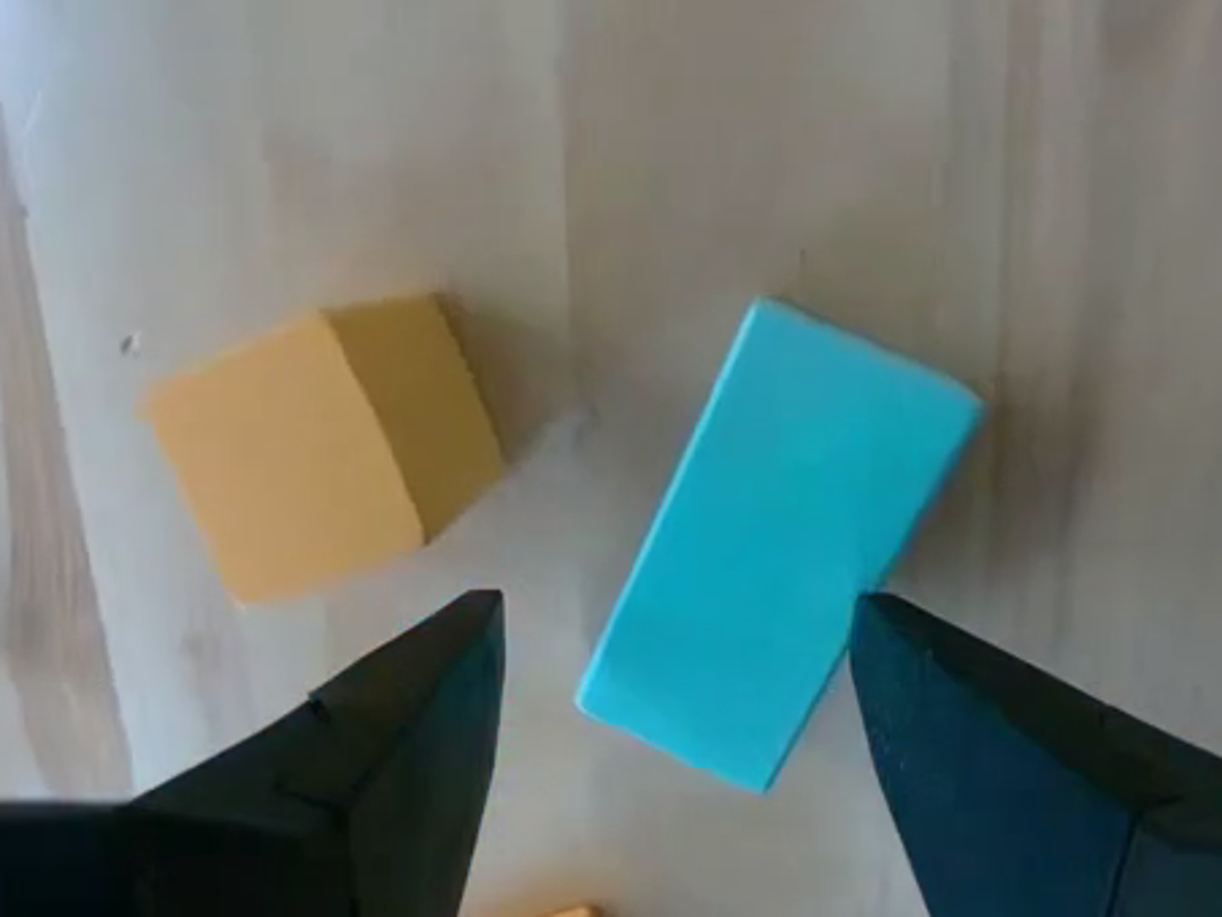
Q1. Is a gripper opening of 0.08 m too small to fit around the orange cube at (328, 442)?
[1] Yes [2] No
A1. 2

Q2. hey, in this photo is the teal bar block at (771, 574) on the left or right side of the orange cube at (328, 442)?
[1] right [2] left
A2. 1

